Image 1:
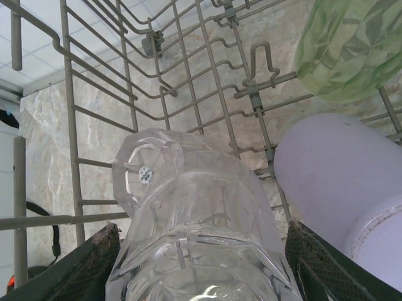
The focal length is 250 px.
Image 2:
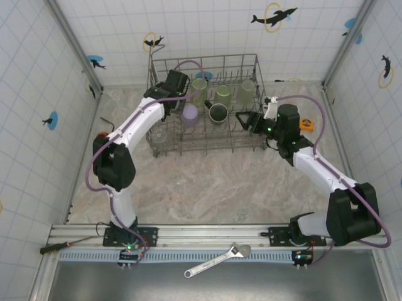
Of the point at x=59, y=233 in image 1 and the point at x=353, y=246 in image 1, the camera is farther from the point at x=59, y=233 in image 1.
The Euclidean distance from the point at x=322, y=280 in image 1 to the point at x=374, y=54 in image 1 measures 6 inches.
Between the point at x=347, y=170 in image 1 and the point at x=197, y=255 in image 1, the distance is 4 inches.
